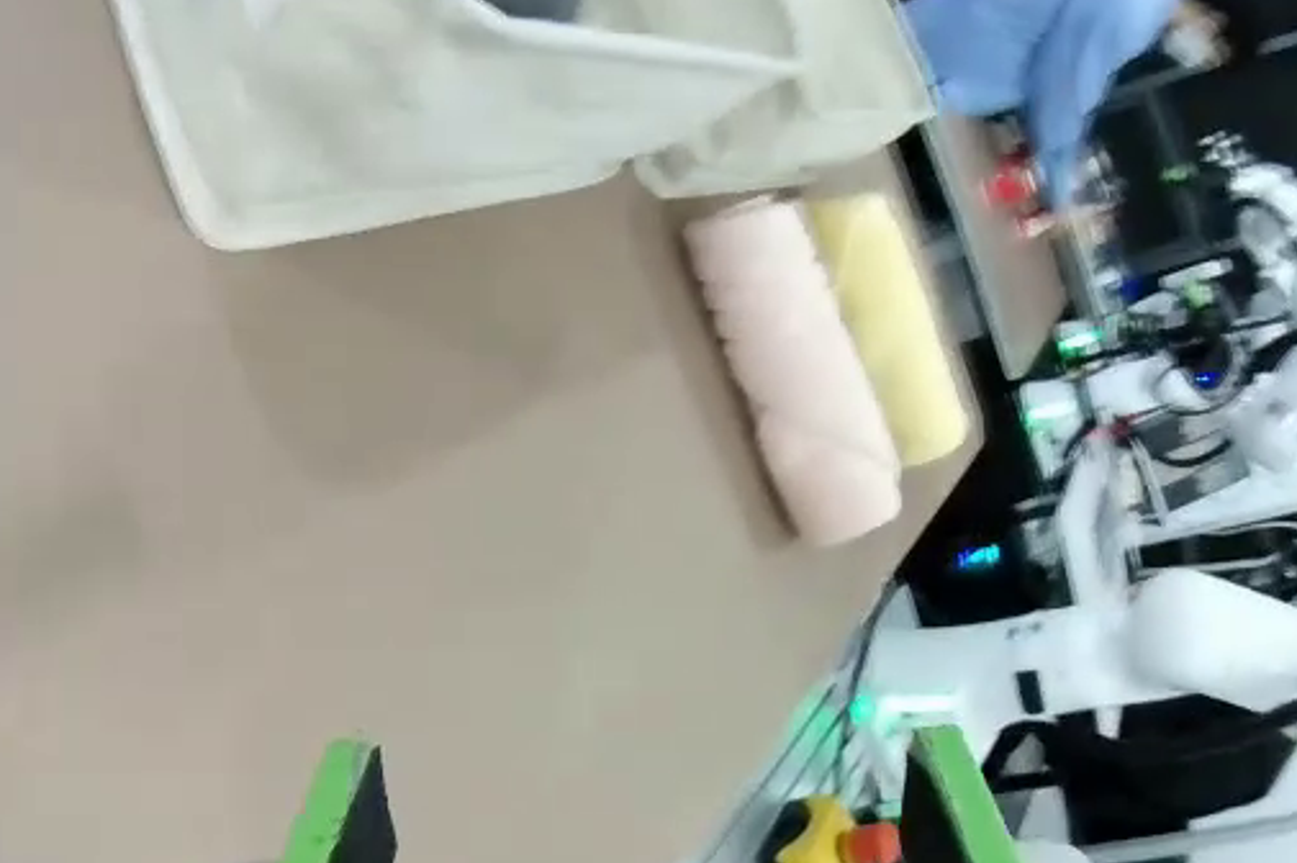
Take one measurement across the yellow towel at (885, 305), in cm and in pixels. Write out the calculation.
True size ≈ 21.0 cm
Endpoints: (847, 198), (940, 456)
Apparent size = sqrt((940 - 847)^2 + (456 - 198)^2) = 274 px
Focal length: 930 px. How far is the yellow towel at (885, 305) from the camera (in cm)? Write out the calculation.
Distance = focal length * true size / apparent size = 930 * 21.0 / 274 = 71.3 cm
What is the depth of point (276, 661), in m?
0.285
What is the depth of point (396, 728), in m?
0.317
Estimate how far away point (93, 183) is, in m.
0.259
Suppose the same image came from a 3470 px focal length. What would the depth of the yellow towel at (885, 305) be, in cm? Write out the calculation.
Distance = focal length * true size / apparent size = 3470 * 21.0 / 274 = 265.9 cm
